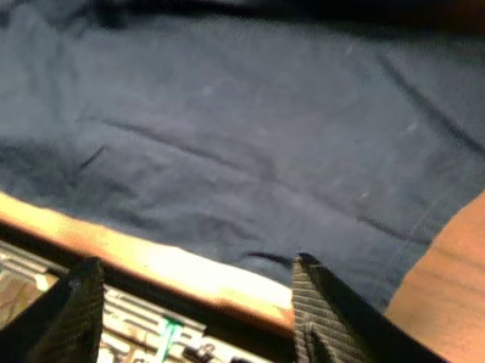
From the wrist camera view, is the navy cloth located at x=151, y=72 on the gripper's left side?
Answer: yes
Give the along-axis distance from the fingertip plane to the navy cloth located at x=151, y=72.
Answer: about 0.164 meters
